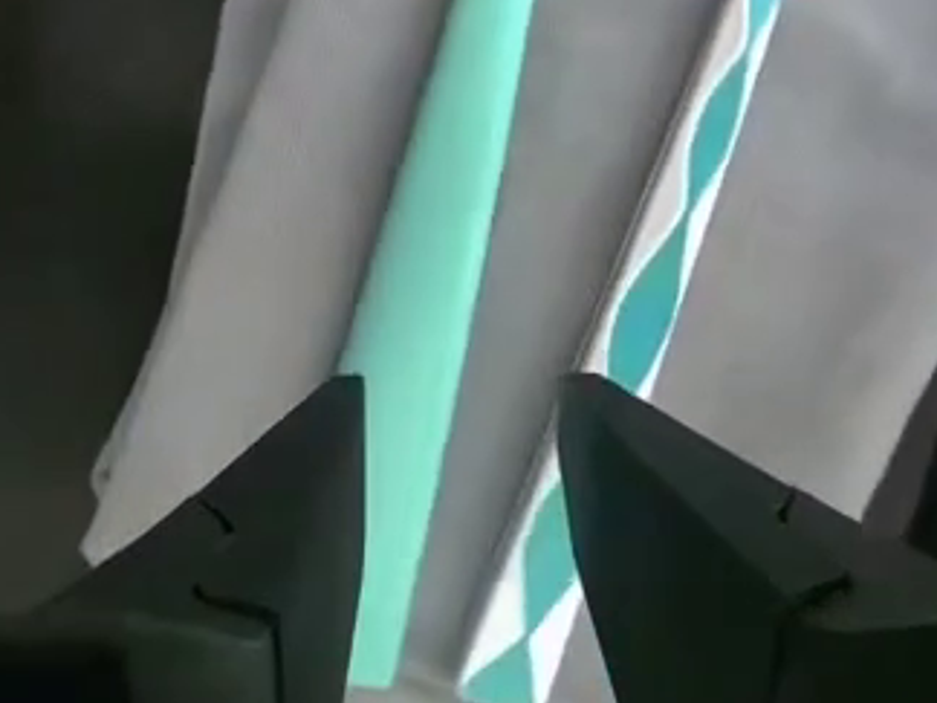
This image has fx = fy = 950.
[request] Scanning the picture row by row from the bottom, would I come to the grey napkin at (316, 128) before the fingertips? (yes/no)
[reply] No.
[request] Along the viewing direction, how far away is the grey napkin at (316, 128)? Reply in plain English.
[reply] The camera sees the grey napkin at (316, 128) at a depth of 13.8 cm.
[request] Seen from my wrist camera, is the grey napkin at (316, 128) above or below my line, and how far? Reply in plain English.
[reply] Measured in the wrist cam image, the grey napkin at (316, 128)'s vertical distance from the end effector's aim line is 2.5 cm up.
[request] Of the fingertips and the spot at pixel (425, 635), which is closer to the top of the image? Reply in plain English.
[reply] The fingertips are closer to the top edge than the spot at pixel (425, 635).
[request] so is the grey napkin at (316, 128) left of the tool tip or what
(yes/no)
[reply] Yes.
